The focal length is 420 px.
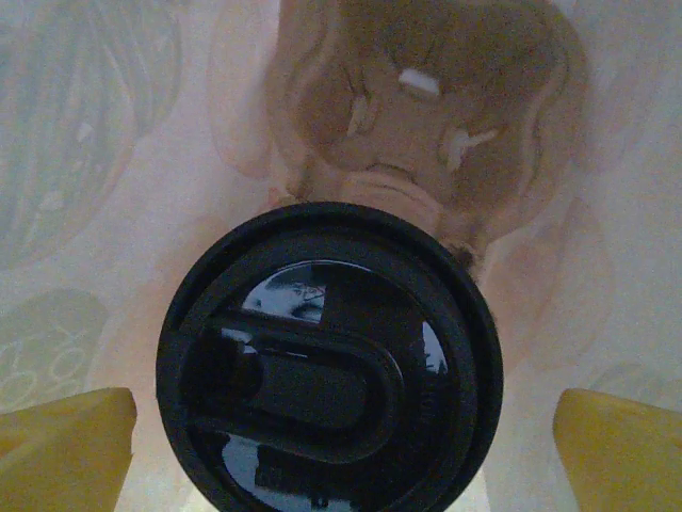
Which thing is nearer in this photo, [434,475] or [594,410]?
[594,410]

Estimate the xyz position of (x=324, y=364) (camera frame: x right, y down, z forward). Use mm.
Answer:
(-5, 28, 106)

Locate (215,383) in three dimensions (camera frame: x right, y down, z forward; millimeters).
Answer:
(-34, 34, 109)

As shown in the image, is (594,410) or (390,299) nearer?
(594,410)

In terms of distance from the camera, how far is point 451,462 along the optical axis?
10.4cm

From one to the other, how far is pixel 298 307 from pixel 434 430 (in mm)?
47

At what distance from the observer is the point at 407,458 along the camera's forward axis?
0.107m

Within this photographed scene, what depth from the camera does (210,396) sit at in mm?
109

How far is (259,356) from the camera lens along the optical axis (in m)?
0.108

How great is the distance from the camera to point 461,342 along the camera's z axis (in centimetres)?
10.6

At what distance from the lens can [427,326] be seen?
10.7 centimetres

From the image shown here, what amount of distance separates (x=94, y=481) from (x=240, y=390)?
0.037 metres

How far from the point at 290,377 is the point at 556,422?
6.4 cm

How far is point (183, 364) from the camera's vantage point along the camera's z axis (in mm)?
107

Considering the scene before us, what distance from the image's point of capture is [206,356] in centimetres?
10.9

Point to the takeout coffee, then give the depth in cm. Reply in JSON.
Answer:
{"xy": [330, 363], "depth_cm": 10.6}

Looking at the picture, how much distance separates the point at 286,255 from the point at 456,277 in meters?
0.047
